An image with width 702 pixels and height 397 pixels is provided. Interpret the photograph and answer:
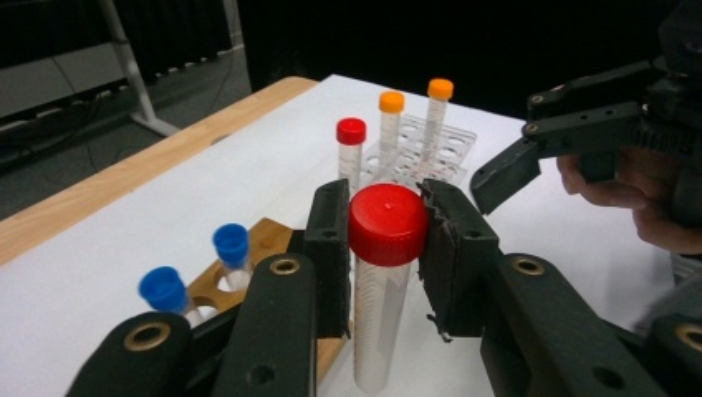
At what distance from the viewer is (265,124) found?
1.661 feet

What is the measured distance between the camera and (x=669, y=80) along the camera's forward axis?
0.544ft

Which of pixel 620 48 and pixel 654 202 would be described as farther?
pixel 620 48

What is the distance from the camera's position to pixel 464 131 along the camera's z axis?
0.357 metres

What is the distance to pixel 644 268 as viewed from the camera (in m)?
0.315

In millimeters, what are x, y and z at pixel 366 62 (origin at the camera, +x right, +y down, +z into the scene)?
(49, -431, 1128)

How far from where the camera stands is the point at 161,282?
0.151 meters

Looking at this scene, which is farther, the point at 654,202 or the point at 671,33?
the point at 654,202

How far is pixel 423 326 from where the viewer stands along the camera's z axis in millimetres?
270

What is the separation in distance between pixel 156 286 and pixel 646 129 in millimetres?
228

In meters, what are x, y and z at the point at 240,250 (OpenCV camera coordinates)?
(-0.052, 0.024, 0.169)

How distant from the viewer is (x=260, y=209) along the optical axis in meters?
0.369

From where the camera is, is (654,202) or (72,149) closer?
(654,202)

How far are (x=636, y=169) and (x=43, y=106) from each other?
232.2cm

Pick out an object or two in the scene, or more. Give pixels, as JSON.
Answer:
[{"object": "clear tube", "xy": [376, 323]}]

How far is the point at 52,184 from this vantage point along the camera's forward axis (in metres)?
1.395

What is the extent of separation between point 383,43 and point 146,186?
858 mm
